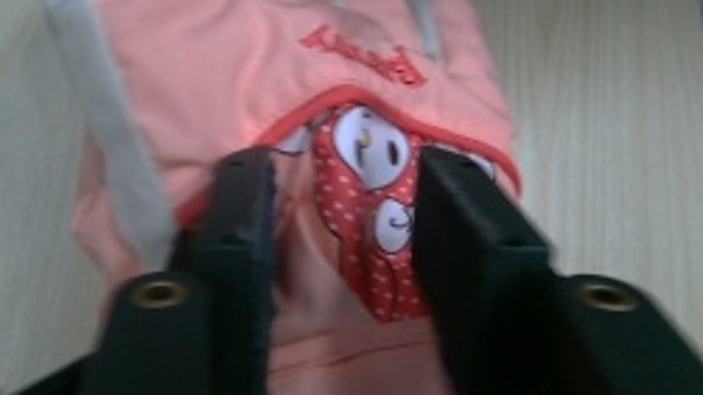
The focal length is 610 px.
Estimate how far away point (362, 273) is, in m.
0.11
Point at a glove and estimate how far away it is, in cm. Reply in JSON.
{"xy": [247, 37], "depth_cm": 11.0}
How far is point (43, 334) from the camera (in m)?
0.17
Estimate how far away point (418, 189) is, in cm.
10.6
